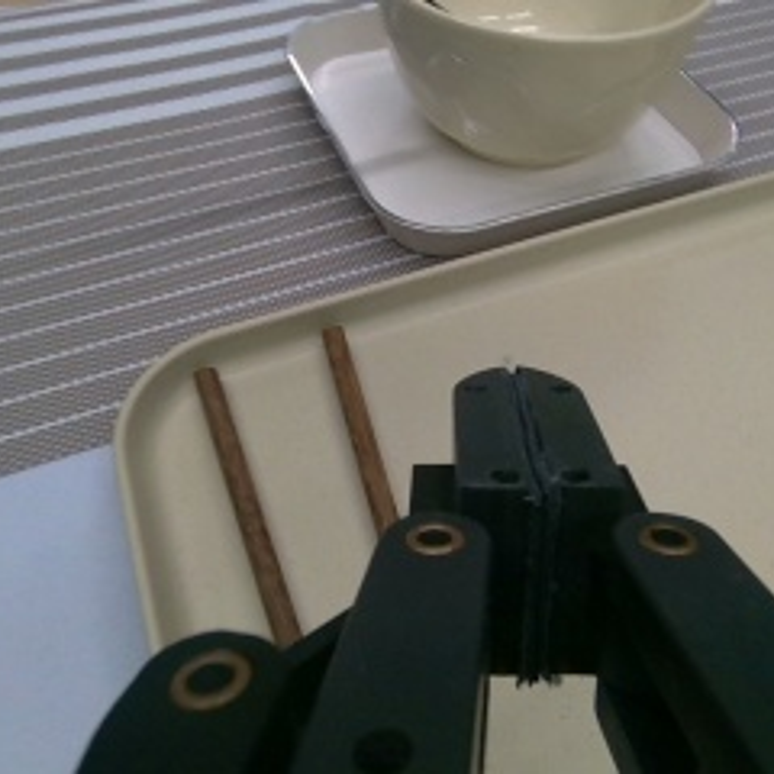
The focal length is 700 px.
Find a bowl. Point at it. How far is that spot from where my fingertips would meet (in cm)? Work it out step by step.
Where the fingertips would meet: at (503, 427), depth ≈ 11.2 cm
Bowl: at (530, 72), depth ≈ 21.3 cm
Ahead = object depth − fingertip depth = 21.3 − 11.2 = 10.1 cm
Right of the fingertips ≈ 1.8 cm
Down from the fingertips ≈ -10.3 cm
Total distance = √(ahead² + right² + down²) = √(10.1² + 1.8² + (-10.3)²) = 14.5 cm
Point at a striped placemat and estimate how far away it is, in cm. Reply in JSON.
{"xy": [114, 204], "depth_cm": 25.2}
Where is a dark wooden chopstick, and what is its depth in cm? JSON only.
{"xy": [275, 595], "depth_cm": 16.3}
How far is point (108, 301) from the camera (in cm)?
22.4
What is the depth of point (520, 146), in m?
0.25
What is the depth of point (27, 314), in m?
0.22
